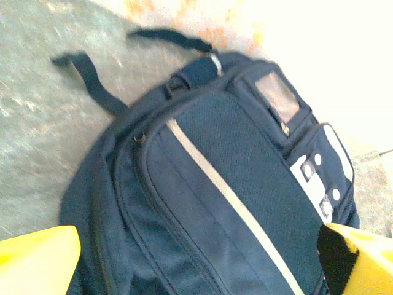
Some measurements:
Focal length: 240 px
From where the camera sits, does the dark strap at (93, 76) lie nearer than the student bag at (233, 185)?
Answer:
No.
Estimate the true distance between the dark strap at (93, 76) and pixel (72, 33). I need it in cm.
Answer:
approx 8.4 cm
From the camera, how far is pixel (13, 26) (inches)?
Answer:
11.7 in from the camera.
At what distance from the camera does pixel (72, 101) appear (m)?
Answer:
Approximately 0.295 m.
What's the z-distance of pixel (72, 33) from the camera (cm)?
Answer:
Maybe 33.5 cm.
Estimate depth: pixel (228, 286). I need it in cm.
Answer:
Roughly 20.5 cm from the viewpoint.
